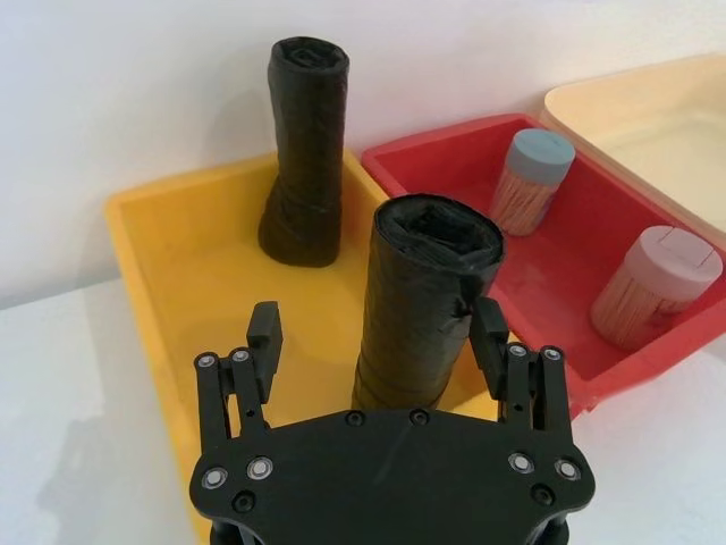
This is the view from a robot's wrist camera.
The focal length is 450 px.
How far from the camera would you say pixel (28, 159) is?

around 266 millimetres

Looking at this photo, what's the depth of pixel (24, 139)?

around 257 millimetres

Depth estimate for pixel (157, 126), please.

around 291 millimetres

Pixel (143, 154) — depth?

around 300 millimetres

